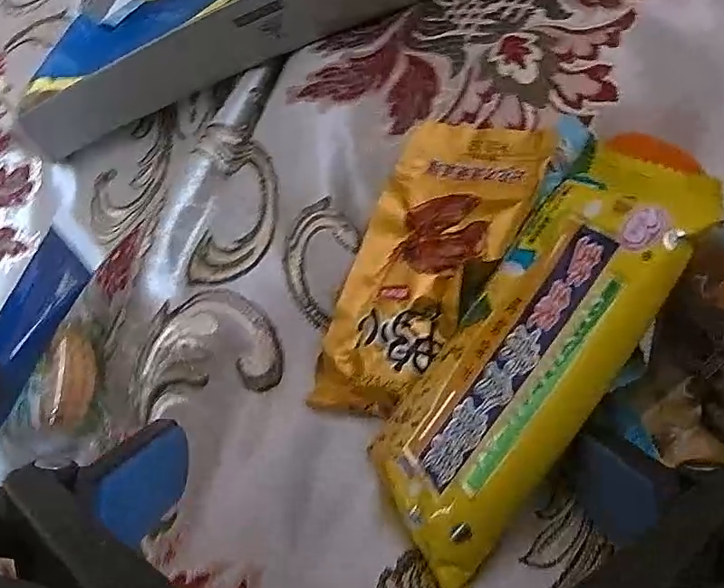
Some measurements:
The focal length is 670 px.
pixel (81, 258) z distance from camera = 24.7 cm
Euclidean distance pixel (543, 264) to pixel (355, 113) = 12.0 cm
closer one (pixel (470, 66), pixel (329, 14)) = Pixel (470, 66)
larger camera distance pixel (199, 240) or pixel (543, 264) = Pixel (199, 240)
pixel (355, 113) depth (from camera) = 25.3 cm
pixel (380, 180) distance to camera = 24.0 cm
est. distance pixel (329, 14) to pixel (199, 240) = 10.9 cm
